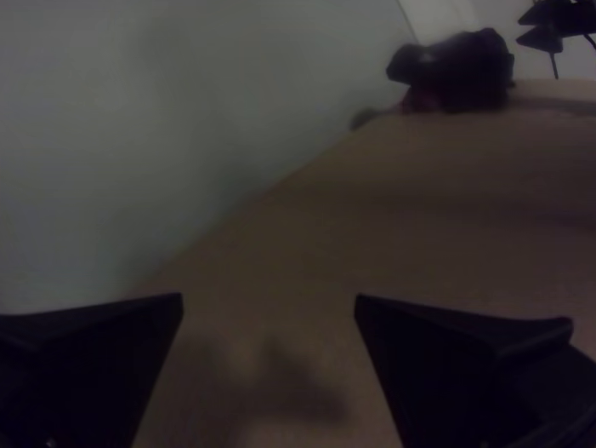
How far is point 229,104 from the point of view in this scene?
66.0cm

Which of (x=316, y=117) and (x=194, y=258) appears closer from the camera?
(x=194, y=258)

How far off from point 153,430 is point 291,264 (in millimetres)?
212

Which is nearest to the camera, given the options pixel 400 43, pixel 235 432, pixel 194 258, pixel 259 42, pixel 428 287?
pixel 235 432

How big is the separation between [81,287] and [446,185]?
74.1 centimetres

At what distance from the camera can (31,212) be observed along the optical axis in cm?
44.5

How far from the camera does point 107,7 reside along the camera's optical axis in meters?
0.432

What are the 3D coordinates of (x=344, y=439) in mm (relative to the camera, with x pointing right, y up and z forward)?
(31, -124, 136)

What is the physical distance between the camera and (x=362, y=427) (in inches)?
5.44

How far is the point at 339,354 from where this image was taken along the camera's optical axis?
0.191 metres

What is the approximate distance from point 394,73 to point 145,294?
2.262ft

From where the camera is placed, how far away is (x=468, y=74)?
479 mm

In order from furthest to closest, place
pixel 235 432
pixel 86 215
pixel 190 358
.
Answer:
pixel 86 215
pixel 190 358
pixel 235 432

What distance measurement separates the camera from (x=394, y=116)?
0.594m

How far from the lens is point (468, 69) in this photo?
0.474 meters

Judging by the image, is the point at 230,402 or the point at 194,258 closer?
the point at 230,402

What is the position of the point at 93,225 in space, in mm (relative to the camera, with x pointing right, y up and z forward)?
(-452, -1, 537)

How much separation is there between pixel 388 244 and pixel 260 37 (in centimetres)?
67.0

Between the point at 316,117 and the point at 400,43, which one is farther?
the point at 400,43

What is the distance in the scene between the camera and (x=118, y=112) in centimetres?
52.1

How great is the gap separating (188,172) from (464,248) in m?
0.594

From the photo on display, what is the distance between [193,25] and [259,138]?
0.345 meters

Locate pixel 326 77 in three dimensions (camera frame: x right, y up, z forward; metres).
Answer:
(0.095, 0.437, 0.799)
